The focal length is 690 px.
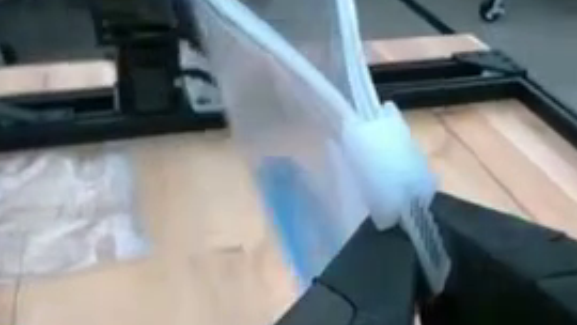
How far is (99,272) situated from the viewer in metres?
0.466

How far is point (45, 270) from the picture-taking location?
0.468 metres

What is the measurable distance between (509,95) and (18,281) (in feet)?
1.593

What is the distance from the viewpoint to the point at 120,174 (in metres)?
0.568

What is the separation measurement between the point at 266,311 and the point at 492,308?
37.7 centimetres

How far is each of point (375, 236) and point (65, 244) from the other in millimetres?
435

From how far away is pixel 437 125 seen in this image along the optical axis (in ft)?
2.123

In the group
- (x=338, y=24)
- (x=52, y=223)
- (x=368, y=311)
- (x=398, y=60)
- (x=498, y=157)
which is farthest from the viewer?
(x=398, y=60)

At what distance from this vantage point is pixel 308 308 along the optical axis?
0.071 m

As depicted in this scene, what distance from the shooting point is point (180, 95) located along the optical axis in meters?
0.633

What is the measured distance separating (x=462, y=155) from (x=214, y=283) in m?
0.259

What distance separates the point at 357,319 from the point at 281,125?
0.222 ft

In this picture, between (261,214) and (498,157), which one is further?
(498,157)

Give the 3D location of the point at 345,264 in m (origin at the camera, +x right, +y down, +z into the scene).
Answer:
(0.007, 0.011, 0.080)

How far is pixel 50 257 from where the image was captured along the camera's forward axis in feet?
1.571

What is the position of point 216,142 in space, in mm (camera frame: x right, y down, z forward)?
(-61, -19, 614)

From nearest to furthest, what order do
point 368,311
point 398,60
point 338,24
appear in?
point 368,311 < point 338,24 < point 398,60

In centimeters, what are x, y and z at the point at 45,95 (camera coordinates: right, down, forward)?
(-21.8, -6.2, 64.2)

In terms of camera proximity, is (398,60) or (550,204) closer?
(550,204)

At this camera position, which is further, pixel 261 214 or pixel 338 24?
pixel 261 214

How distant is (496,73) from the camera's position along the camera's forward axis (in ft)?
2.311

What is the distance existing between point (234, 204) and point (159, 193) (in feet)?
0.195

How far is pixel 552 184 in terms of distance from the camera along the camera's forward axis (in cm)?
55.9
